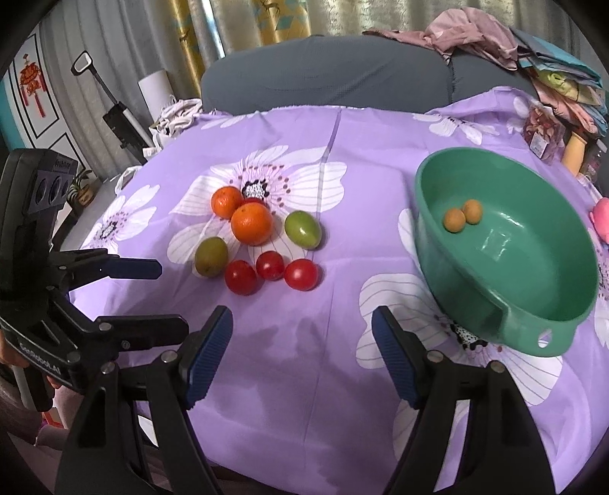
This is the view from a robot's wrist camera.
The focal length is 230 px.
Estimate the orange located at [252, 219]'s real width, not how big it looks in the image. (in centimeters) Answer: 4.5 cm or so.
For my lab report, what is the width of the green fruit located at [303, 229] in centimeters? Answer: I'd say 3.0 cm.
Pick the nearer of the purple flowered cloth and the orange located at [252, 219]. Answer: It's the purple flowered cloth.
